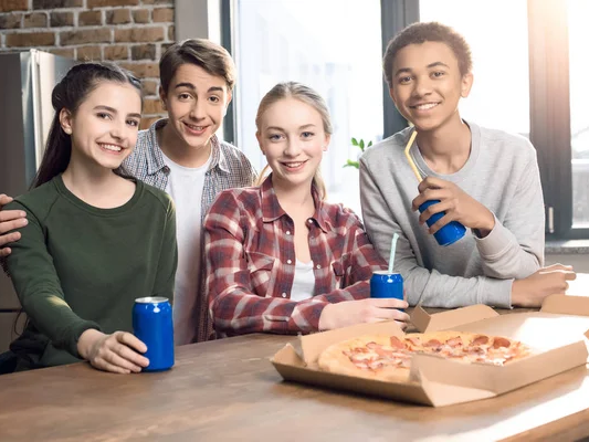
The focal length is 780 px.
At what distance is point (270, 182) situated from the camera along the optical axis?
2.01m

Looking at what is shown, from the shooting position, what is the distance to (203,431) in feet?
3.41

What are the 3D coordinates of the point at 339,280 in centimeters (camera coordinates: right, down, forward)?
(11, 15, 196)

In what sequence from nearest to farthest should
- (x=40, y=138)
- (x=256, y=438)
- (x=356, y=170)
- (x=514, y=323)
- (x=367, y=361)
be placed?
(x=256, y=438) < (x=367, y=361) < (x=514, y=323) < (x=40, y=138) < (x=356, y=170)

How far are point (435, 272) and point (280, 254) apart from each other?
40 cm

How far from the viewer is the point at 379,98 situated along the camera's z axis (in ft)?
12.9

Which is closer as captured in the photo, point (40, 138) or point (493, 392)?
point (493, 392)

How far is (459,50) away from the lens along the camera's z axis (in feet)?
7.01

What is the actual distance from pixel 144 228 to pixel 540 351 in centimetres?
98

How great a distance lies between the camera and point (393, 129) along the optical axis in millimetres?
3911

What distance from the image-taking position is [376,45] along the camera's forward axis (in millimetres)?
3931

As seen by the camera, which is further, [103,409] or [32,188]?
[32,188]

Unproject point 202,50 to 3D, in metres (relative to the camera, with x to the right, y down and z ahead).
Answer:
(-0.26, -0.49, 2.25)

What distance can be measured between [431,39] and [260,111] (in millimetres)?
507

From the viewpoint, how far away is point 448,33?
7.00 feet

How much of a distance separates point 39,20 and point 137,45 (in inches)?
21.2

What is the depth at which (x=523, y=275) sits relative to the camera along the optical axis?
1.95 meters

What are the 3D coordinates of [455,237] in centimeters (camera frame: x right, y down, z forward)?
(36, 4, 173)

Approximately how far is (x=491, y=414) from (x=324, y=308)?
615 millimetres

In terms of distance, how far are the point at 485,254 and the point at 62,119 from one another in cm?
108

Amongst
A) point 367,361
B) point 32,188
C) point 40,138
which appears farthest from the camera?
point 40,138

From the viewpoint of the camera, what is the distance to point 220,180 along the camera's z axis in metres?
2.36

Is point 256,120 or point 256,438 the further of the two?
point 256,120
